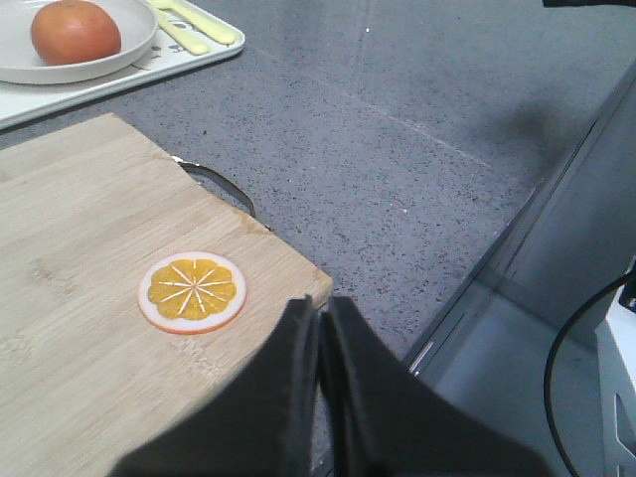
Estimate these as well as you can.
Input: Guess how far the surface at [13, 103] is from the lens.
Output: 40.9 centimetres.
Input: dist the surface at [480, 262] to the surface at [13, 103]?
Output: 39.6 centimetres.
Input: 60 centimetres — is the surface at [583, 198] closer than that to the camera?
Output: Nope.
